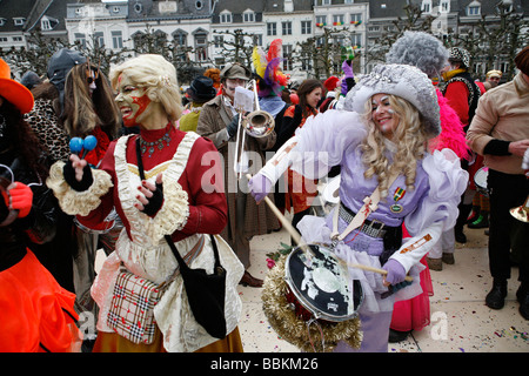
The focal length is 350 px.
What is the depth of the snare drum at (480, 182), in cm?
388.9
